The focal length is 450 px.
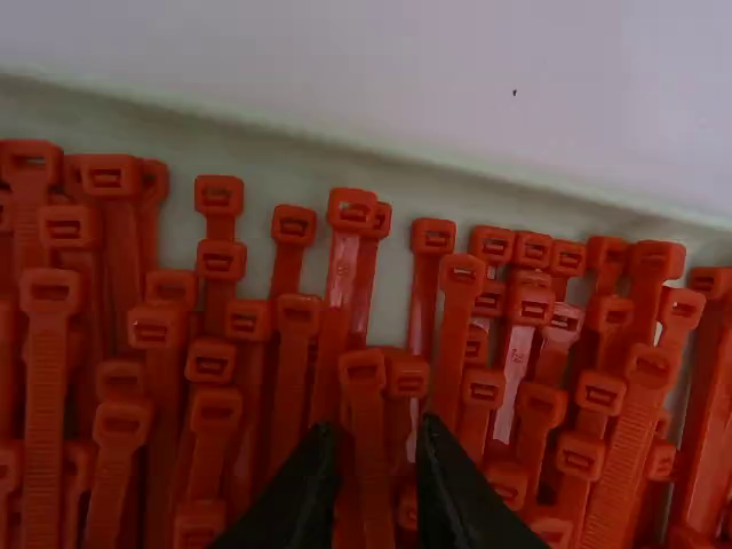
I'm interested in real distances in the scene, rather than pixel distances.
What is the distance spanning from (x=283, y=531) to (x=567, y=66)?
0.12m

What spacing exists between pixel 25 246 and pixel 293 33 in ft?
0.23

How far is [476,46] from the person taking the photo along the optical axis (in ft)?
0.35

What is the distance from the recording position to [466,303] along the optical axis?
9.6 cm

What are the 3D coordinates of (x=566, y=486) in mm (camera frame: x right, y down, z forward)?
(42, 45, 96)

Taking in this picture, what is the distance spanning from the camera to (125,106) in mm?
87

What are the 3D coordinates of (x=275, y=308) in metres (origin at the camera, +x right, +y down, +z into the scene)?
(-0.021, 0.006, 0.093)

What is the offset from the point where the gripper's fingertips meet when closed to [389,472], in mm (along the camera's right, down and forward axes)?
(2, 7, 1)

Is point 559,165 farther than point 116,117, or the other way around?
point 559,165

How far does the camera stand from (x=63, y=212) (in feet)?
0.27

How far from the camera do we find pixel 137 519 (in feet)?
0.29

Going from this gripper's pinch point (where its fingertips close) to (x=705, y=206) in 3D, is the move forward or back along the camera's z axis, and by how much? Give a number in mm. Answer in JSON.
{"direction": "forward", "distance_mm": 24}

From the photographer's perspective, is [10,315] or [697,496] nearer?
[10,315]

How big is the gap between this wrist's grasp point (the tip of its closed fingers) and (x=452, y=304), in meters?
0.03

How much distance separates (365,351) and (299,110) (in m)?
0.06

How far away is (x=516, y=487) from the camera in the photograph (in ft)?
0.31

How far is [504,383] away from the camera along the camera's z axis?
3.83 inches

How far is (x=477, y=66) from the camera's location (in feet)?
0.35

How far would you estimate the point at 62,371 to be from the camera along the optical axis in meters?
0.08

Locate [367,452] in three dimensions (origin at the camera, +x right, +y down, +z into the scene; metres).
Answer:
(-0.002, 0.036, 0.093)

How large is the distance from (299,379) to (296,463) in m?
0.02

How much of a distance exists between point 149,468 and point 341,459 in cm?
3.8

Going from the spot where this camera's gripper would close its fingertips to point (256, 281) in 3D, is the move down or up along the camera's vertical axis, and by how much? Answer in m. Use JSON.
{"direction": "up", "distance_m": 0.034}
